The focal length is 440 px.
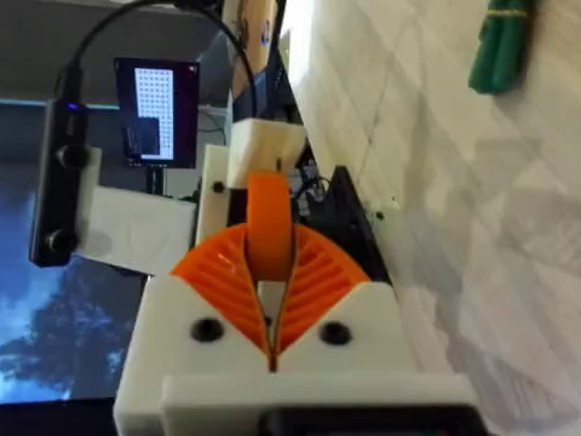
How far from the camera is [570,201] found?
252mm

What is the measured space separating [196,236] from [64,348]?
228.2cm

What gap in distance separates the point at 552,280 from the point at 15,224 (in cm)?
266.0

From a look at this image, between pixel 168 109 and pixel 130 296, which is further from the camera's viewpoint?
pixel 130 296

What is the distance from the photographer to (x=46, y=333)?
218.6 cm

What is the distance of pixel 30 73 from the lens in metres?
2.742

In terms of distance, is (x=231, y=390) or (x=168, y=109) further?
(x=168, y=109)

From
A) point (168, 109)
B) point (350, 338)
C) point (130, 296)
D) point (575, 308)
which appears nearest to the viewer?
point (350, 338)

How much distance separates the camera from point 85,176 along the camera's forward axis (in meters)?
0.321

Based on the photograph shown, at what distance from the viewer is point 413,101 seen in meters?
0.407

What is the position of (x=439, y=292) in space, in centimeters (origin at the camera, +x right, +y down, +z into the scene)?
(11.9, 6.0, 36.6)

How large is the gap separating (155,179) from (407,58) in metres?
2.385

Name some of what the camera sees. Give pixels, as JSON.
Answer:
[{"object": "wedge", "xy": [269, 230]}]

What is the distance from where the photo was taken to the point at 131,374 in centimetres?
11.9

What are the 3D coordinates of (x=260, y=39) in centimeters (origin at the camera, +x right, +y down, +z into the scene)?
(-10.1, -60.2, 147.7)

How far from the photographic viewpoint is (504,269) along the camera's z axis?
299 mm

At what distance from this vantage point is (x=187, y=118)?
2.024m

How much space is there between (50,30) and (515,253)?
11.129 feet
